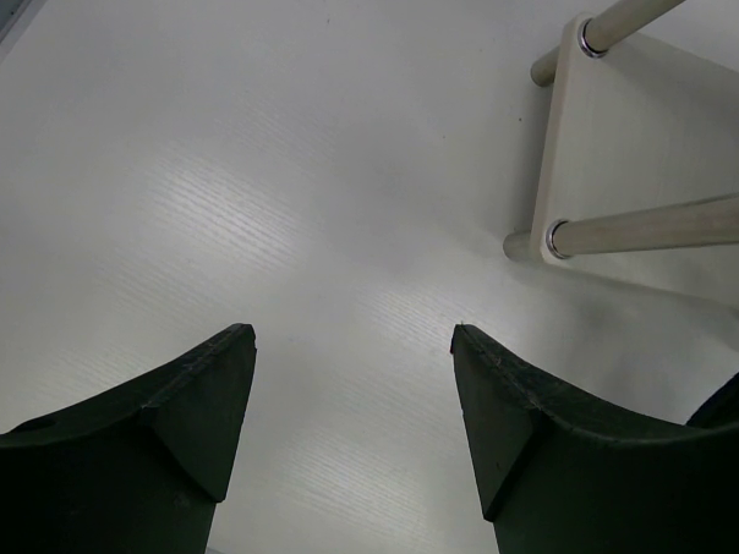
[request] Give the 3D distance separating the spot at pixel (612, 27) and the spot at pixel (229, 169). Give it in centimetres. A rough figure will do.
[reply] Straight line: 30 cm.
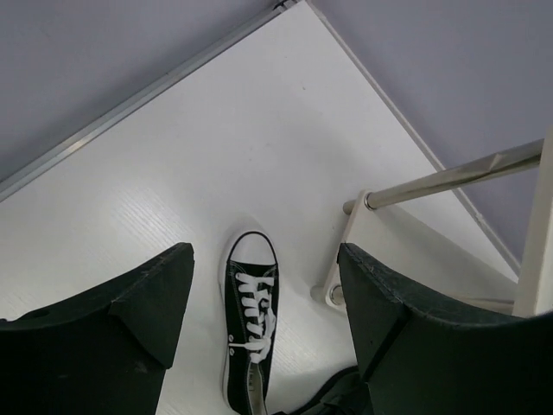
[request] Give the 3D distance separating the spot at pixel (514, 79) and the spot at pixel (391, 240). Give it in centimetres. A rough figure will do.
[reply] Straight line: 31 cm.
